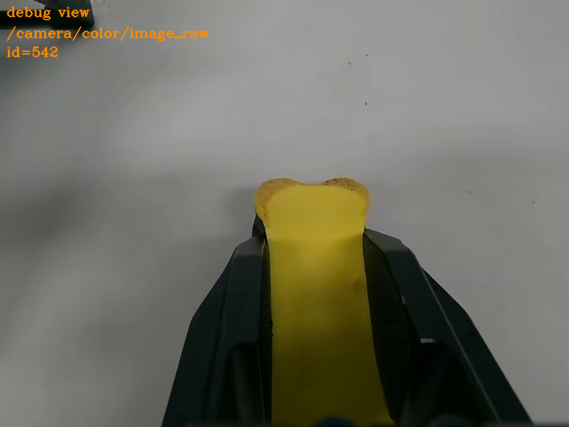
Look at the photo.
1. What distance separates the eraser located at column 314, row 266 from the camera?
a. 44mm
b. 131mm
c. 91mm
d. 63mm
c.
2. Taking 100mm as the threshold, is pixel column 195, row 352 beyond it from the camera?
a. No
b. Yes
a.
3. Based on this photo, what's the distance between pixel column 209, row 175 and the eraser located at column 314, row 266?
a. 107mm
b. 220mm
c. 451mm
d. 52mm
d.
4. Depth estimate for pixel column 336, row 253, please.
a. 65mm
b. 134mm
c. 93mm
c.
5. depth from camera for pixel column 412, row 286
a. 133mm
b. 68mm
b.
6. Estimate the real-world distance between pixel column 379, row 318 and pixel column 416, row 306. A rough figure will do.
15mm
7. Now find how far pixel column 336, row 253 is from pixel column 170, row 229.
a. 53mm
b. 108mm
a.
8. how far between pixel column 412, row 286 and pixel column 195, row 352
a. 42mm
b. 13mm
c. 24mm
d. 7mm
a.
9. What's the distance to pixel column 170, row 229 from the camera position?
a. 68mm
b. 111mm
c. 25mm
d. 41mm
b.
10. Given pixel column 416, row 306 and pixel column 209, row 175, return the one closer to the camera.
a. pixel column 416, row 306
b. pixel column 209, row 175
a.
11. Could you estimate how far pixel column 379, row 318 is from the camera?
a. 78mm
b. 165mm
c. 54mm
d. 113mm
a.
